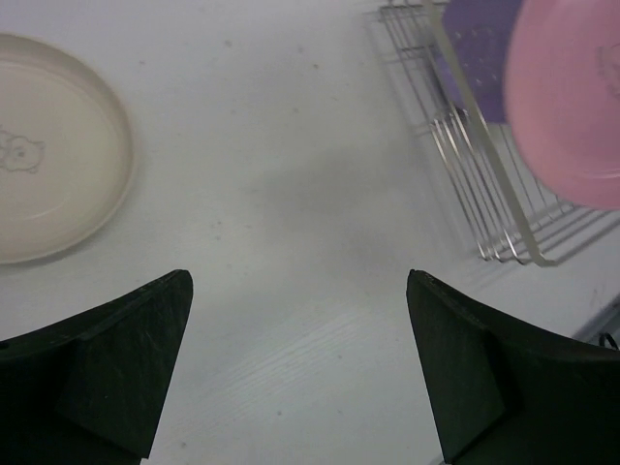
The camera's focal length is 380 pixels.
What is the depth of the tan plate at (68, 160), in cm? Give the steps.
Actual size ≈ 17.5 cm
Opposite edges: (67, 55), (67, 247)
Size in the image = 247 − 55 = 192 px
Distance from the camera = focal length × actual size / size in the image = 380 × 17.5 / 192 = 34.6 cm
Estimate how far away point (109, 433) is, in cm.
9.1
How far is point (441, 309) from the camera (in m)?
0.111
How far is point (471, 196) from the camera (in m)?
0.531
